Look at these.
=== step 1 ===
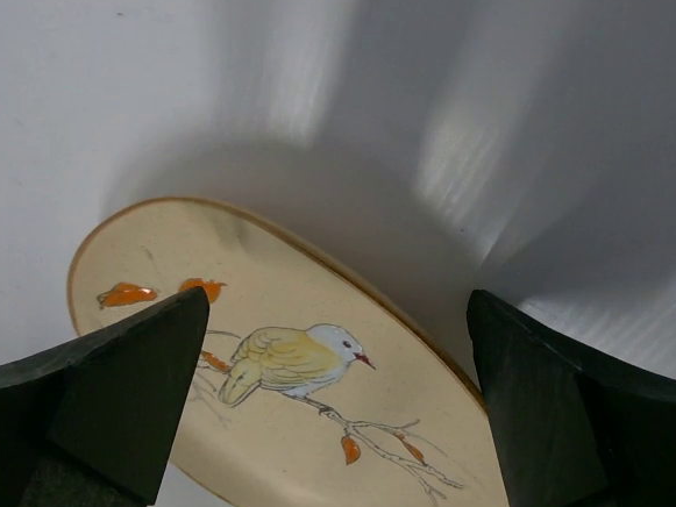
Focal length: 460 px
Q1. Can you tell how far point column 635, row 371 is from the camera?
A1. Around 80mm

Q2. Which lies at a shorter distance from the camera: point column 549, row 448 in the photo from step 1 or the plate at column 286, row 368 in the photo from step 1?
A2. Point column 549, row 448 in the photo from step 1

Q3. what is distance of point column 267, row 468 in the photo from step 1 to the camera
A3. Around 248mm

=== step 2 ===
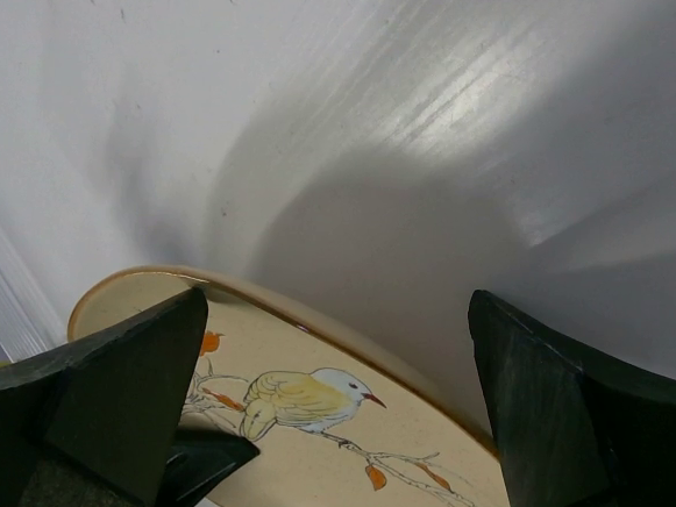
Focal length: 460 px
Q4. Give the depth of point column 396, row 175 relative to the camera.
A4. Around 147mm

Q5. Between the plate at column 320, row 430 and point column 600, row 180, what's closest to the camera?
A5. Point column 600, row 180

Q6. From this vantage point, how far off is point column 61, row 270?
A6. Around 422mm

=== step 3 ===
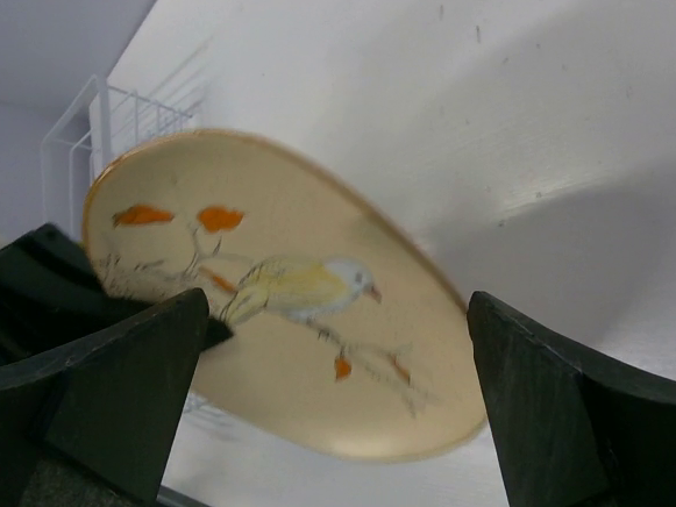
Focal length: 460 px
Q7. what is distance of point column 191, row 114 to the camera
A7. Around 579mm

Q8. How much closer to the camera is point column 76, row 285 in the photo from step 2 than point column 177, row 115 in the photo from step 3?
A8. 195mm

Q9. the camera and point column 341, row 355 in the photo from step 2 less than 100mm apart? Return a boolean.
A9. False

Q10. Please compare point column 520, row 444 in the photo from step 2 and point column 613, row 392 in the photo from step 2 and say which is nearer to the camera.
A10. Point column 613, row 392 in the photo from step 2

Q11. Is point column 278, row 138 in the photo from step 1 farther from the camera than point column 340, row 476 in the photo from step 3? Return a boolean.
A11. False

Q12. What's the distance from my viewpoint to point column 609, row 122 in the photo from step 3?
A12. Around 227mm

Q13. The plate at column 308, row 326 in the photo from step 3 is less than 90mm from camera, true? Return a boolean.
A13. False

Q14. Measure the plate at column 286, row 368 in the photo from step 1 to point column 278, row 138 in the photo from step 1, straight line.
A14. Around 98mm

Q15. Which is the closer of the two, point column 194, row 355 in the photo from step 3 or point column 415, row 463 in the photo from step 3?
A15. Point column 194, row 355 in the photo from step 3

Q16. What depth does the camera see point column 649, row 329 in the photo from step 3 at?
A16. Around 219mm

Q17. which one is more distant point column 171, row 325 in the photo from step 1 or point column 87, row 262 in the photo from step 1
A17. Point column 87, row 262 in the photo from step 1

